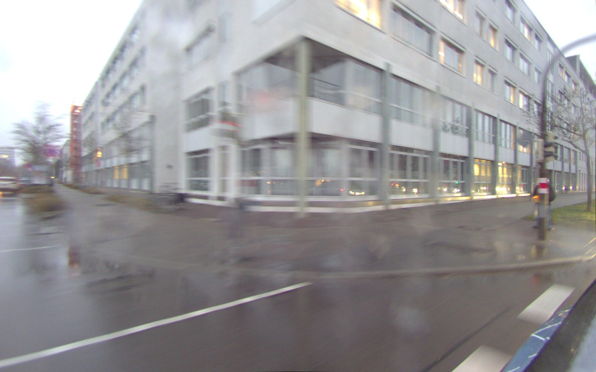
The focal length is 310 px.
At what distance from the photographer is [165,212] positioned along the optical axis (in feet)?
43.5

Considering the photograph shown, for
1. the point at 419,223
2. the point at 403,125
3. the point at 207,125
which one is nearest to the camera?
the point at 419,223

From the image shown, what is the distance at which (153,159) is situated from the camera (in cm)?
2823

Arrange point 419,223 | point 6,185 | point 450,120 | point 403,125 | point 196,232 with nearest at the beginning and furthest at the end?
point 196,232 < point 419,223 < point 403,125 < point 450,120 < point 6,185

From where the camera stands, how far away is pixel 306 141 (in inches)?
566

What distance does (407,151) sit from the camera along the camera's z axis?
17.1 meters

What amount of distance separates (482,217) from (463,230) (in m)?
3.79

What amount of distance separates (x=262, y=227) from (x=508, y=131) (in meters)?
27.2

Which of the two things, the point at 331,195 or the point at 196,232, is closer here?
the point at 196,232

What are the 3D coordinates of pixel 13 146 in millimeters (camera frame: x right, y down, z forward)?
(-28438, -3488, 31240)

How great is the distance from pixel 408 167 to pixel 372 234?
968 centimetres

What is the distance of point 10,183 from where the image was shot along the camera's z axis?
30299mm

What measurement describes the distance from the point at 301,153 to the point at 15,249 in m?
8.65

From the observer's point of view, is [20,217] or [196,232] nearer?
[196,232]

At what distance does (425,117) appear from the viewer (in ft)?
59.2

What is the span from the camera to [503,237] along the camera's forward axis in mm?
8774

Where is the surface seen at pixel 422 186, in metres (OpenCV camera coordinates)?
(7.58, 0.23, 18.20)

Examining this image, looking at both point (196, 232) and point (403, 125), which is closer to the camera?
point (196, 232)

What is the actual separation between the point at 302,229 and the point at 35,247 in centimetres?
688

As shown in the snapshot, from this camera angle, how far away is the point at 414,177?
17772 millimetres

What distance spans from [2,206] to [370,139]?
3557 cm

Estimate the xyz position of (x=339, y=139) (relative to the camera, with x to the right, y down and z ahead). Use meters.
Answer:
(2.10, -1.88, 14.19)

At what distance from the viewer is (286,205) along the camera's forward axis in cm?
1377
